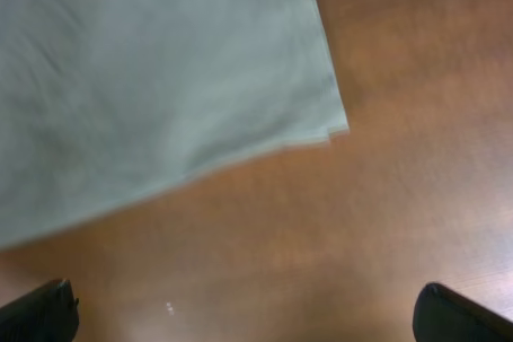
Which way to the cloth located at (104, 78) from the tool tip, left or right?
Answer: I'm going with left.
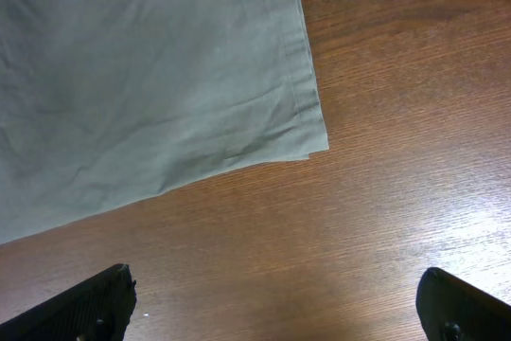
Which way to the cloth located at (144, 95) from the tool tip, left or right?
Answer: I'm going with left.
